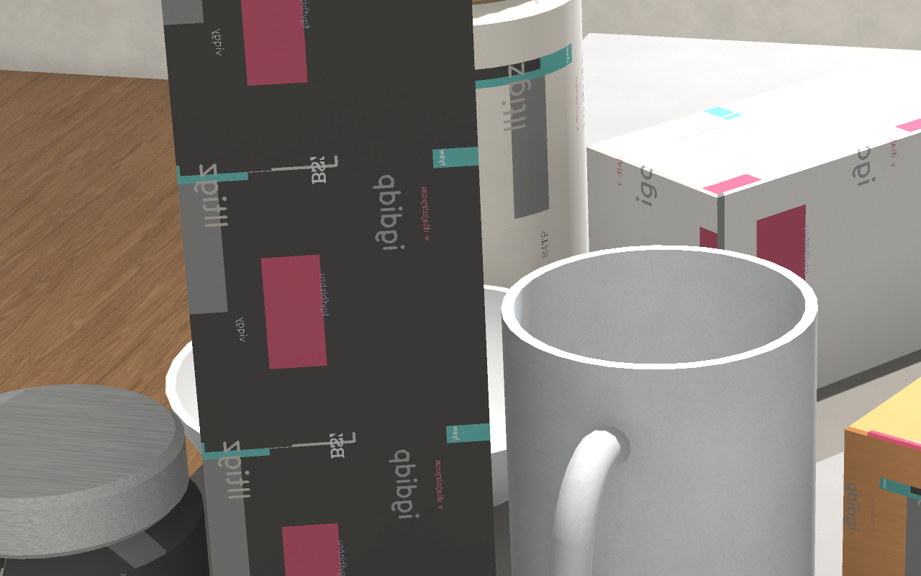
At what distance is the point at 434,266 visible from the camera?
486 mm

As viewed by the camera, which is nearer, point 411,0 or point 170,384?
point 411,0

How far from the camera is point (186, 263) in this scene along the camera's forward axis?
482 millimetres

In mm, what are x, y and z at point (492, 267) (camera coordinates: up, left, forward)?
(7, -11, 855)

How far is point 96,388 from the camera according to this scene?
615 millimetres

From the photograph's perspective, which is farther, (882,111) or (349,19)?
(882,111)

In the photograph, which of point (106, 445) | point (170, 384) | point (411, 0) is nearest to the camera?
point (411, 0)

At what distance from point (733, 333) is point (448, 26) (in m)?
0.231

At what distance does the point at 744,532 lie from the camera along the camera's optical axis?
2.065 ft

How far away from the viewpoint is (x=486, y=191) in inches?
33.26

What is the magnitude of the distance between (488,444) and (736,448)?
0.134 metres

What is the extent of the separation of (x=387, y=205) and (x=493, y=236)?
14.63 inches

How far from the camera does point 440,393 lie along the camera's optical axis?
1.626 feet

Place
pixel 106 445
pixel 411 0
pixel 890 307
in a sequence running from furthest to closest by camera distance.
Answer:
pixel 890 307, pixel 106 445, pixel 411 0

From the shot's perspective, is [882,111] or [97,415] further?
[882,111]

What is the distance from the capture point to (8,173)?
3.444 meters

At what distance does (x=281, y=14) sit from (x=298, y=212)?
3.8 cm

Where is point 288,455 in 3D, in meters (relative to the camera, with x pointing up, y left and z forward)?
(-0.032, 0.033, 0.498)

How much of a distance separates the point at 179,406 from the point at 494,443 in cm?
10.5

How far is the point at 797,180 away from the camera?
31.94 inches

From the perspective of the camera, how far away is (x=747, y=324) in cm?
67.5

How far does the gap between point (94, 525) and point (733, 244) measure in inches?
11.59

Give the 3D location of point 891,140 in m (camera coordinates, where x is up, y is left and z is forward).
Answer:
(0.047, -0.139, 0.832)
